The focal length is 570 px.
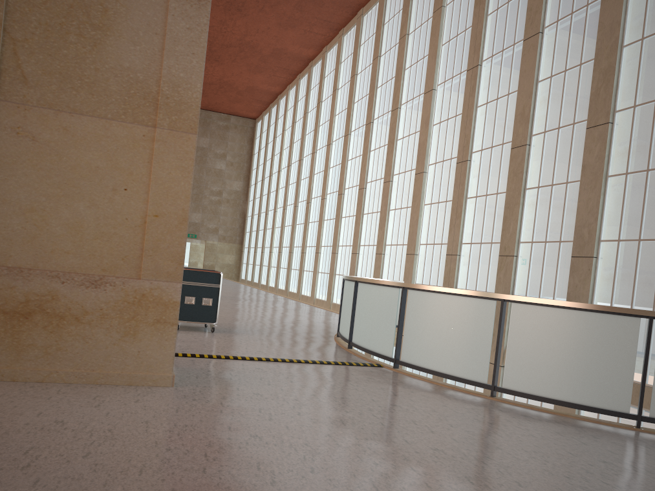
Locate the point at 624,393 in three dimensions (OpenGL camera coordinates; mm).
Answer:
(4438, -2207, -8423)

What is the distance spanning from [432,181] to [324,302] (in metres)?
13.3

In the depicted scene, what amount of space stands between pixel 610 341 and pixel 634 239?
20.8 ft

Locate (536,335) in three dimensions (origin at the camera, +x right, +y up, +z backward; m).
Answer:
(3.38, -1.46, -9.16)

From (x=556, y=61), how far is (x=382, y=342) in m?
11.0

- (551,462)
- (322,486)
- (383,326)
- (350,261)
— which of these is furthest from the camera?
(350,261)

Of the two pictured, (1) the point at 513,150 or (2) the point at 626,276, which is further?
(1) the point at 513,150

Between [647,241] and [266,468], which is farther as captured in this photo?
[647,241]

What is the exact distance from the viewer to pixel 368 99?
105ft

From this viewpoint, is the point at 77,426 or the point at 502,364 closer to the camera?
the point at 77,426

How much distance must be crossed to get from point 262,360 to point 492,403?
4.27m

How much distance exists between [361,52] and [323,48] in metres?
7.73

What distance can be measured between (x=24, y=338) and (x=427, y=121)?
20.3m

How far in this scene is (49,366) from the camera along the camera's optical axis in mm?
7382

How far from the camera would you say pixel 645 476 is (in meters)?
6.02

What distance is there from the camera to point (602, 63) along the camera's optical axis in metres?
15.5

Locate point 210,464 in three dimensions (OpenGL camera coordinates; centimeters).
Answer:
(-105, -196, -502)

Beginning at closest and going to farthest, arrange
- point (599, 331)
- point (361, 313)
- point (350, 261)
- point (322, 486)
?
1. point (322, 486)
2. point (599, 331)
3. point (361, 313)
4. point (350, 261)

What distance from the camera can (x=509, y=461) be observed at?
6.04 m

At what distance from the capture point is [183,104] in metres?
7.98

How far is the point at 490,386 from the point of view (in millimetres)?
9555

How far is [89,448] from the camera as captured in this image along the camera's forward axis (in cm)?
511

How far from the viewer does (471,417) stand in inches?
313
